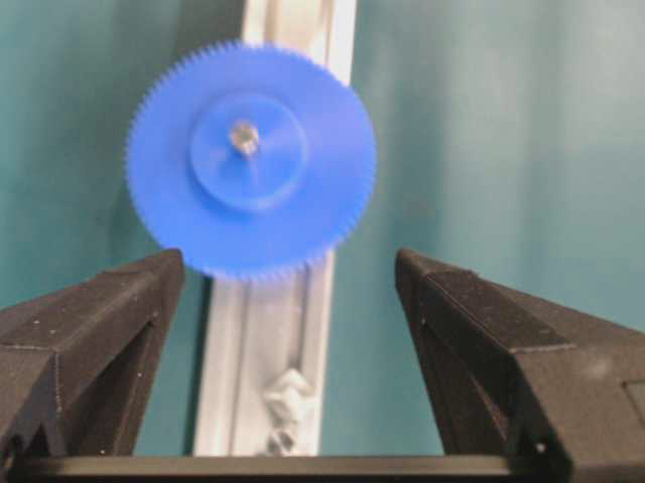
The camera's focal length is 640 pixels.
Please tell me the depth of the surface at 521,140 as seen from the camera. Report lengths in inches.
15.1 inches

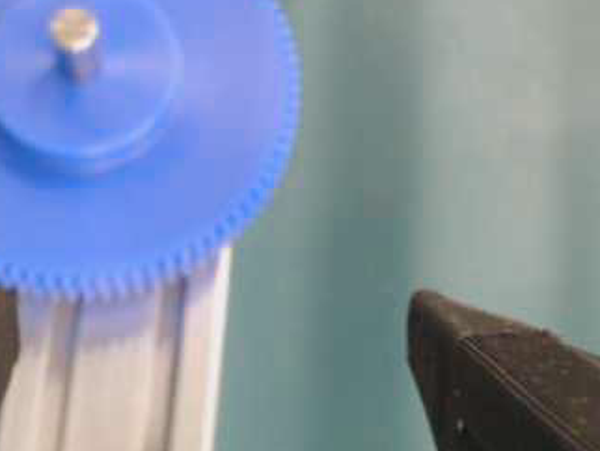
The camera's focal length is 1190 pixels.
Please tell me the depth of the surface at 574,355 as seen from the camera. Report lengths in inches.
5.2 inches

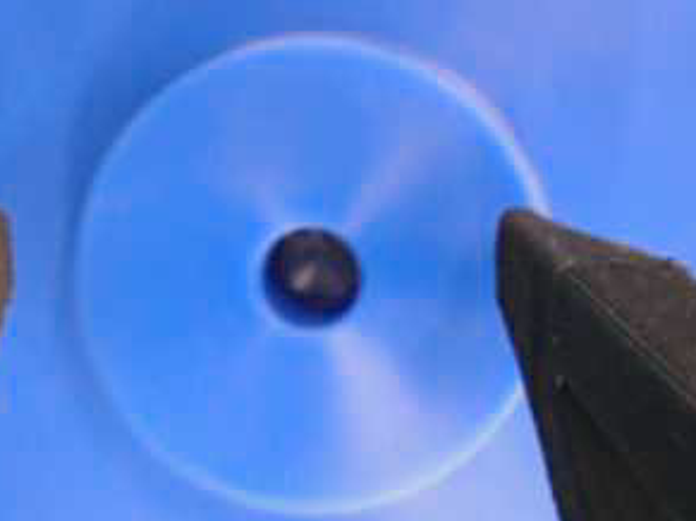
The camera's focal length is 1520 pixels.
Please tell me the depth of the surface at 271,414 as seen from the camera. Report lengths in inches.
8.1 inches

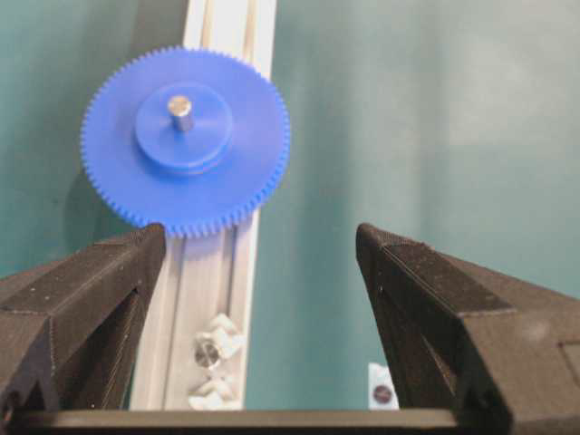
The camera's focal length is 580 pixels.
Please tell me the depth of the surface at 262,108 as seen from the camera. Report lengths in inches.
14.1 inches

